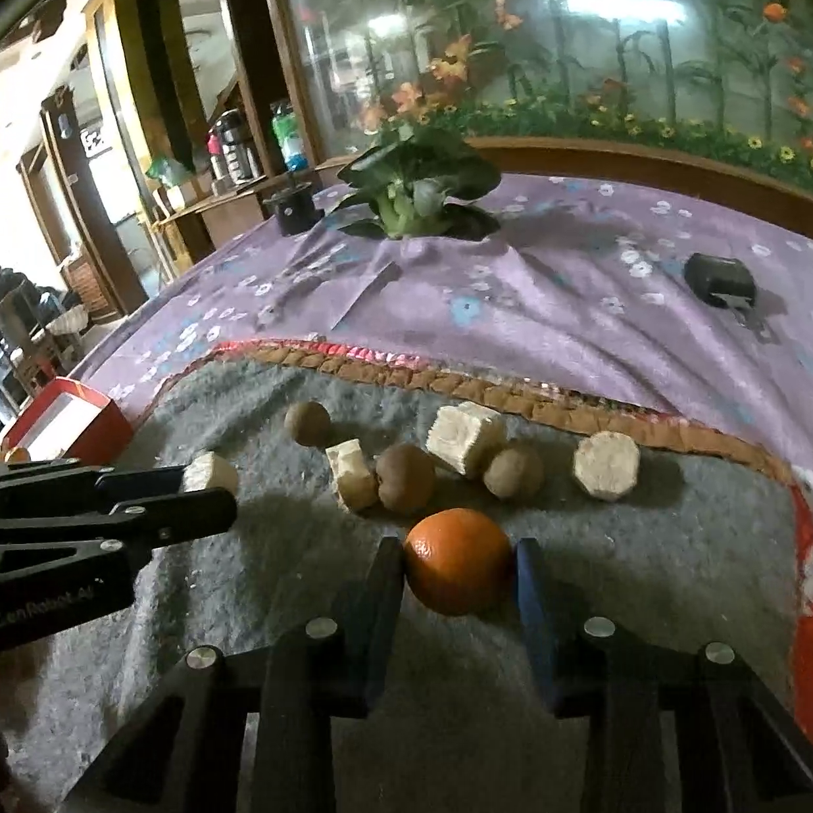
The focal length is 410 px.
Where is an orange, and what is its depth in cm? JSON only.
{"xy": [458, 560], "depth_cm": 11.0}
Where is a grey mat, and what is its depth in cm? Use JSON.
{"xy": [645, 573], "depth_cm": 12.7}
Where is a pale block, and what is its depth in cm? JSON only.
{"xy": [211, 471], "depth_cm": 14.6}
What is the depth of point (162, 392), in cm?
24.4
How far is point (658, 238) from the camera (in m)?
0.318
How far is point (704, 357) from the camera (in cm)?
20.0
